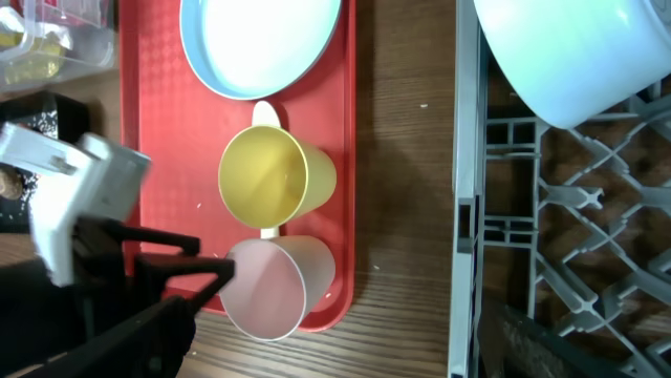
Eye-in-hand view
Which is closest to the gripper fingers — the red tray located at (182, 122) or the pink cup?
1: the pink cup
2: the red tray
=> 1
